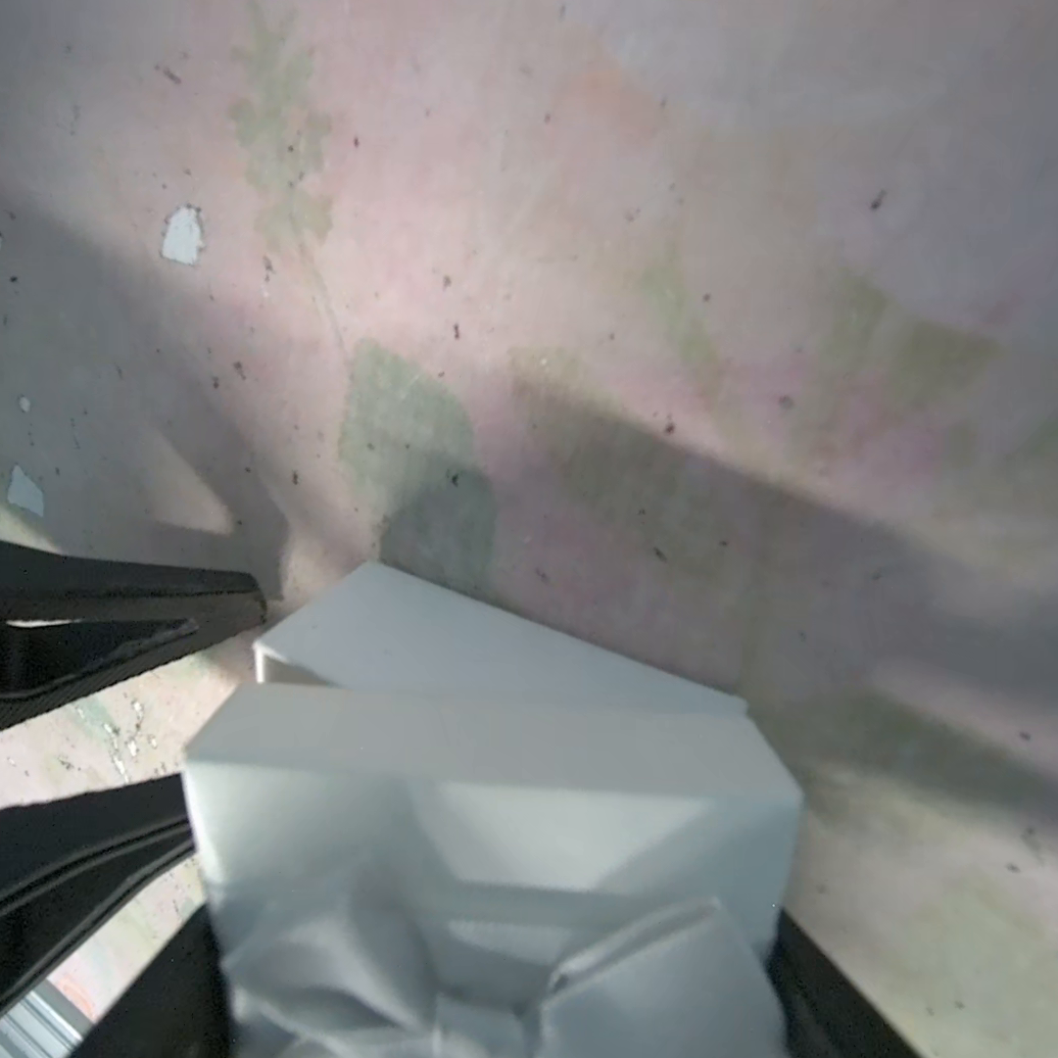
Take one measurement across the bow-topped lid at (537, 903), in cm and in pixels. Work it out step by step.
Real size: about 6.2 cm
Opposite edges: (208, 903), (777, 903)
Size in pixels = 777 - 208 = 569 px
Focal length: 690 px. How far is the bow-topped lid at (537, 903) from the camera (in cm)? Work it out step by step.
Depth = focal length * real size / size in pixels = 690 * 6.2 / 569 = 7.5 cm
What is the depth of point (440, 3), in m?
0.101
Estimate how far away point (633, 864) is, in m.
0.071
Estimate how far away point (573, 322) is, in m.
0.106
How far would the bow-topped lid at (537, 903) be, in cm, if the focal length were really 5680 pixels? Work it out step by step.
Depth = focal length * real size / size in pixels = 5680 * 6.2 / 569 = 61.9 cm
